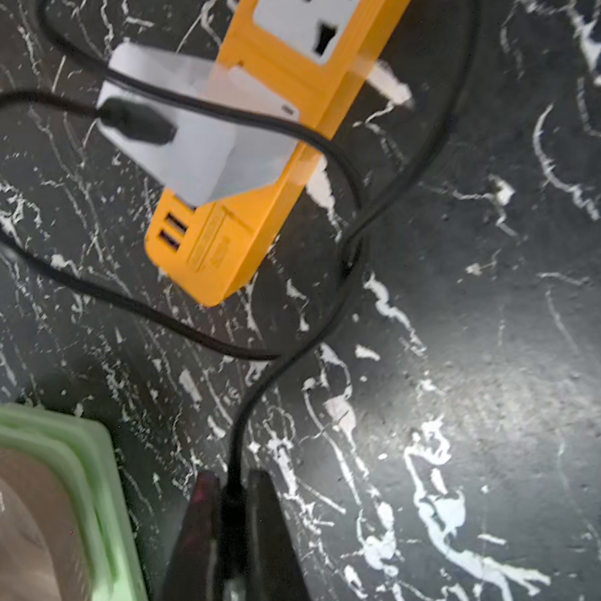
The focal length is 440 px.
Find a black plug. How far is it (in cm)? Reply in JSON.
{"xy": [138, 122], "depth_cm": 12.2}
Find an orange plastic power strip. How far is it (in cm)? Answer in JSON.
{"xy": [209, 243], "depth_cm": 20.0}
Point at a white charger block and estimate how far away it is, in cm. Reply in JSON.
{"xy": [217, 160], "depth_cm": 12.7}
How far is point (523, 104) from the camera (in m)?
0.158
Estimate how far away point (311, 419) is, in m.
0.232
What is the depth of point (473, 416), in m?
0.192
